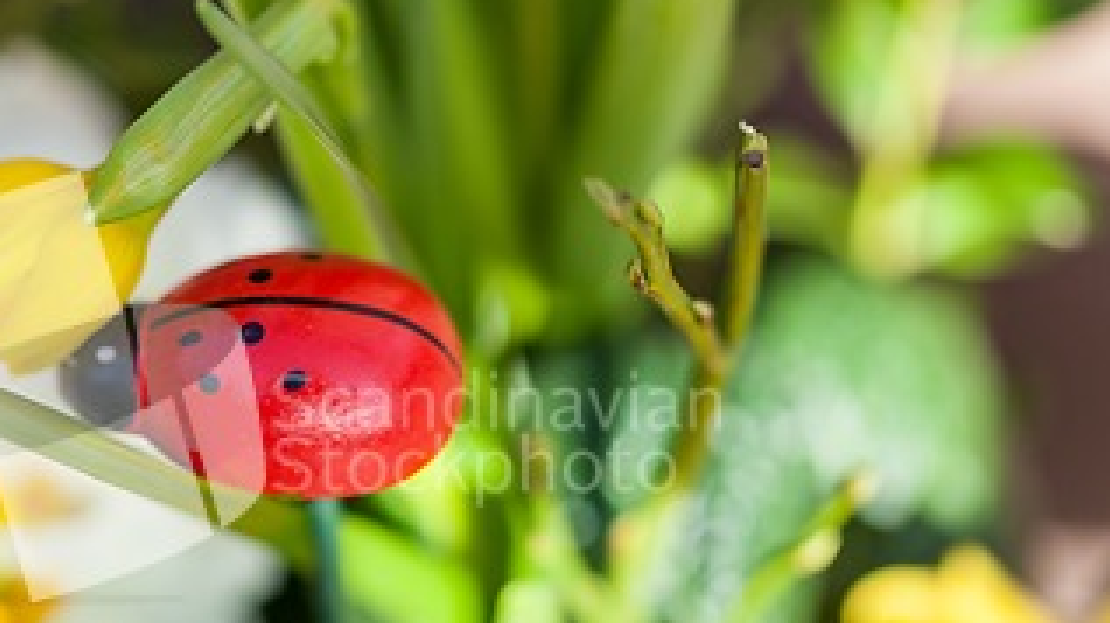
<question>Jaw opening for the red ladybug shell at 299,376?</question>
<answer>The physical width of the red ladybug shell at 299,376 comes out to 0.9 inches.</answer>
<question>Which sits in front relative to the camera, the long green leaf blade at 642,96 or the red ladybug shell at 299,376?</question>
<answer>Depth-wise, of the long green leaf blade at 642,96 and the red ladybug shell at 299,376, the nearer is the red ladybug shell.</answer>
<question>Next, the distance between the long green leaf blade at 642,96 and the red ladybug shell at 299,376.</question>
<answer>A straight line from the long green leaf blade at 642,96 to the red ladybug shell at 299,376 would be 3.0 inches long.</answer>
